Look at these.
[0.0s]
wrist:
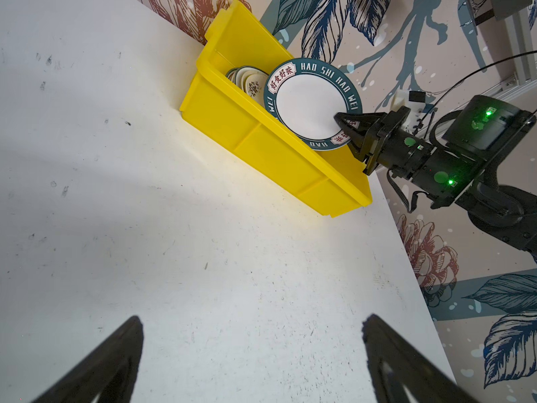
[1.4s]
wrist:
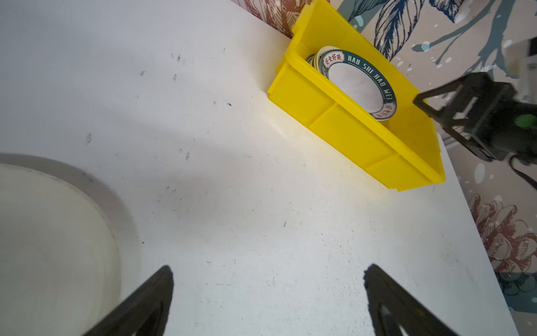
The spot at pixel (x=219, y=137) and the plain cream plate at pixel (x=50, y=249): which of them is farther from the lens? the spot at pixel (x=219, y=137)
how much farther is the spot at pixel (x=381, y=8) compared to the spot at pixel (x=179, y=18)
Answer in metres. 0.108 m
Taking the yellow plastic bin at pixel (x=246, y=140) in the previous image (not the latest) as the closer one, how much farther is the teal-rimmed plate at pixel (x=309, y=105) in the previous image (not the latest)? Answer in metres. 0.080 m
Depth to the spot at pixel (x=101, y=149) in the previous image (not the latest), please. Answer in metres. 0.236 m
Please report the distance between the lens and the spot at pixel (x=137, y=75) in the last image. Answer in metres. 0.255 m
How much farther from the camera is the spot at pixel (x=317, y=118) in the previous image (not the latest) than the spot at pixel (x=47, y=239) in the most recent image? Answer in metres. 0.261 m
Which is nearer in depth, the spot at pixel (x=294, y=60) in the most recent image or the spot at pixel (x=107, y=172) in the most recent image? the spot at pixel (x=107, y=172) in the most recent image
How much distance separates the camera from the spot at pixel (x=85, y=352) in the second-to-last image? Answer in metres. 0.169 m
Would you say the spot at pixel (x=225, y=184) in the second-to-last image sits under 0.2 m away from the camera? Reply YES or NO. NO
